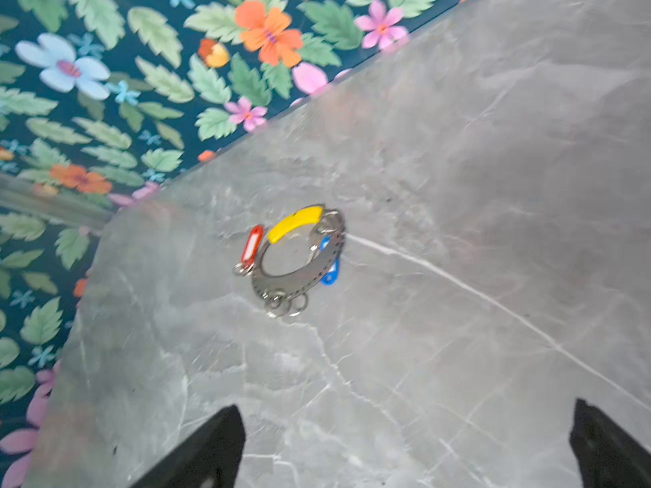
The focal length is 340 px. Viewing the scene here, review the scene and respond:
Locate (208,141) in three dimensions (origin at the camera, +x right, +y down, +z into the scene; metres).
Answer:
(-0.182, -0.161, 0.613)

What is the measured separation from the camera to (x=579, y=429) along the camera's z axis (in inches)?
2.95

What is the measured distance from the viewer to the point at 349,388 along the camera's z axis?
28.5cm

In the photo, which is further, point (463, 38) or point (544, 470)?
point (463, 38)

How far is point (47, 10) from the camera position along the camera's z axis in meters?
0.454

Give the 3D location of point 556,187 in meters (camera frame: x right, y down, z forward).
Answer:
(0.167, -0.038, 0.212)

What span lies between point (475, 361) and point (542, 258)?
0.269 feet

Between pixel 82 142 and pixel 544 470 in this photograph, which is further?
pixel 82 142

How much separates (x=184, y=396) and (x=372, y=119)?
0.360 metres

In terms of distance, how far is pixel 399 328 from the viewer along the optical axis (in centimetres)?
26.9

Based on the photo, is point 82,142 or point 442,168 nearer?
point 442,168

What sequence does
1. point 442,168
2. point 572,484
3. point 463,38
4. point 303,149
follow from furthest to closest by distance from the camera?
point 303,149, point 463,38, point 442,168, point 572,484

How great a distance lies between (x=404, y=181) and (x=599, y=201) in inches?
6.43

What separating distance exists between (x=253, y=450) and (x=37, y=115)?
560 millimetres

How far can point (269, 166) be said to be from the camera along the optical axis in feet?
1.562

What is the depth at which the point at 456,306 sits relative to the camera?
0.240 m

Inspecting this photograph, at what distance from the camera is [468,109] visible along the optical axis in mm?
285

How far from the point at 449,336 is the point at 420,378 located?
0.037 m

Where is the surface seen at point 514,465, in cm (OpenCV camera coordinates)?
(11.4, 12.6, 18.7)

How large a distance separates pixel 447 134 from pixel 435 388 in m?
0.205

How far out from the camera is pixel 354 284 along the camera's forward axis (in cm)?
31.4

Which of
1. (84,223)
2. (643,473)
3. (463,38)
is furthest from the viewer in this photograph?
(84,223)

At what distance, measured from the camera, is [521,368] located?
19.8 centimetres
